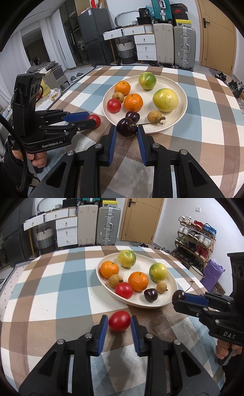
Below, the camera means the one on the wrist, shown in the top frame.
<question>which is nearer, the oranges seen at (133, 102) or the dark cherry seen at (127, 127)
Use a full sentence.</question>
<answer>The oranges seen at (133, 102) and the dark cherry seen at (127, 127) differ in depth, and the closer of them is the dark cherry.</answer>
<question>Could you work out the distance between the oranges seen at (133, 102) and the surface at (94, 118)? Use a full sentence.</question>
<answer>The surface at (94, 118) lies at a distance from the oranges seen at (133, 102) of about 3.7 in.</answer>
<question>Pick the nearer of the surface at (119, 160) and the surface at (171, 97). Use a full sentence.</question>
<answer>Checking the surface at (119, 160) against the surface at (171, 97), the one with less depth is the surface at (119, 160).</answer>
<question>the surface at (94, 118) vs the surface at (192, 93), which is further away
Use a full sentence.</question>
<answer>Ranking the surface at (94, 118) and the surface at (192, 93) by depth, the farther comes out as the surface at (192, 93).</answer>
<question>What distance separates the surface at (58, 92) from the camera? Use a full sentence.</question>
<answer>Seen from the camera, the surface at (58, 92) lies at a depth of 24.6 in.</answer>
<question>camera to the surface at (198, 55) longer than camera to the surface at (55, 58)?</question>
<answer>No</answer>
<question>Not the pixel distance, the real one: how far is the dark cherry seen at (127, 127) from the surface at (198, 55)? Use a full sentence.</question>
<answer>Measured in 3D, the distance from the dark cherry seen at (127, 127) to the surface at (198, 55) is 95.8 in.</answer>
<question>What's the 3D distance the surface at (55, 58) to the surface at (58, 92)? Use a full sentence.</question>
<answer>The vector from the surface at (55, 58) to the surface at (58, 92) has a length of 137.3 in.</answer>
